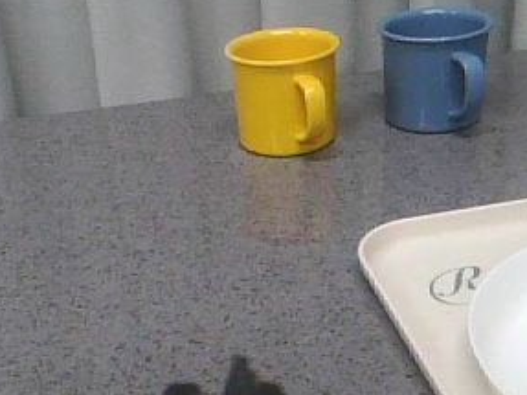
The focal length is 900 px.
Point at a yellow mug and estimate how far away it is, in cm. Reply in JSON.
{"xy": [285, 67], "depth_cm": 57.1}
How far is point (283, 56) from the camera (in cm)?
63.2
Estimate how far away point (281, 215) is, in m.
0.529
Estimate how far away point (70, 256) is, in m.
0.508
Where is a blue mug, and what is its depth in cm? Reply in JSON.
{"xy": [436, 45], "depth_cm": 58.4}
